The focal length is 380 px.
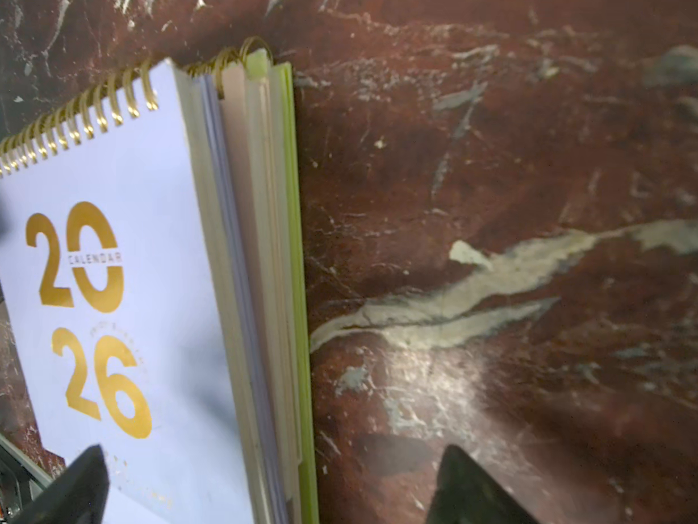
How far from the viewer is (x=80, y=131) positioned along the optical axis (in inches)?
4.15

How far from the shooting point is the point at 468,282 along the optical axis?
4.63 inches

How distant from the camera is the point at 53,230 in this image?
0.125 m

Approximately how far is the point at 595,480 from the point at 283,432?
0.083 meters

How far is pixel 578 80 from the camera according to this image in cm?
9.9

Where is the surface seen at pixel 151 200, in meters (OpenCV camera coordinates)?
(-0.055, -0.016, 0.098)

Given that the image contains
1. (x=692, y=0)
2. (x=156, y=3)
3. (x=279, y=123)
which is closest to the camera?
(x=692, y=0)

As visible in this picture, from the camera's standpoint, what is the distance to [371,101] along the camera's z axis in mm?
120

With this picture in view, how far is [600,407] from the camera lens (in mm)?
110

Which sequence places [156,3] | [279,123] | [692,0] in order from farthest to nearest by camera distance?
1. [156,3]
2. [279,123]
3. [692,0]

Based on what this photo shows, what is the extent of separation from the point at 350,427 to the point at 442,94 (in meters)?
0.108

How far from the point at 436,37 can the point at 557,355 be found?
84 millimetres

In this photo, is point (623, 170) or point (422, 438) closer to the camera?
point (623, 170)

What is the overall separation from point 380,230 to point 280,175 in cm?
3.6

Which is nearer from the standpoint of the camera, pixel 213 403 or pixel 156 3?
pixel 213 403

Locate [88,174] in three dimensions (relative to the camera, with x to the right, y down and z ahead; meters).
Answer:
(-0.083, -0.026, 0.108)

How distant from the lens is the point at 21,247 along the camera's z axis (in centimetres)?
14.0

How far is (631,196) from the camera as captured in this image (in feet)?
0.326

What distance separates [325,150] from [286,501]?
0.355 ft

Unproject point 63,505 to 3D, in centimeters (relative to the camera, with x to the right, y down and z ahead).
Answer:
(-5.6, 4.5, 6.8)

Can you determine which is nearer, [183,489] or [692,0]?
[692,0]

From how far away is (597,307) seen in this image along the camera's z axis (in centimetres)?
10.6
